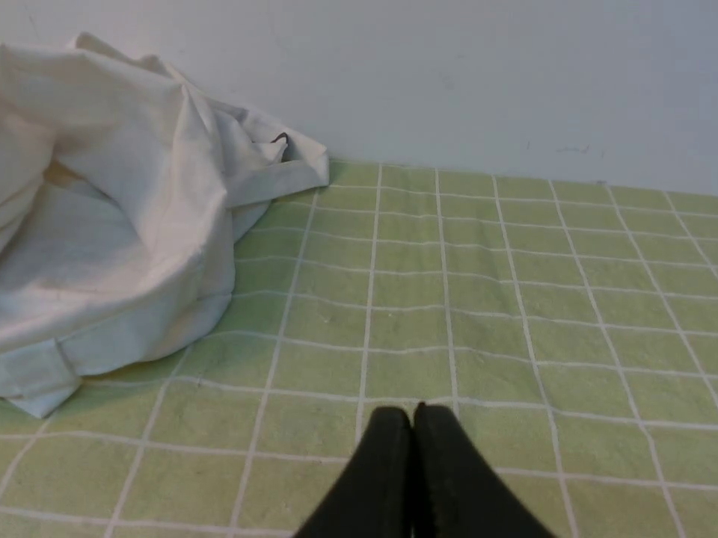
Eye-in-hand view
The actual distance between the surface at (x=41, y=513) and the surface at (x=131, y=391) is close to 3 in.
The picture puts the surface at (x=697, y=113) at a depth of 22 in.
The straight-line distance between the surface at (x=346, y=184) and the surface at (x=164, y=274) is 10 in.
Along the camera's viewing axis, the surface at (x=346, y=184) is 22 in out.
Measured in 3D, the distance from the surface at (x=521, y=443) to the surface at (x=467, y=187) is 11 in.
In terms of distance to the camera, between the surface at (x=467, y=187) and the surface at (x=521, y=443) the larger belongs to the surface at (x=467, y=187).
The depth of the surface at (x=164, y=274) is 13 in.
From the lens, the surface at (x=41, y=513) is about 12 in away.
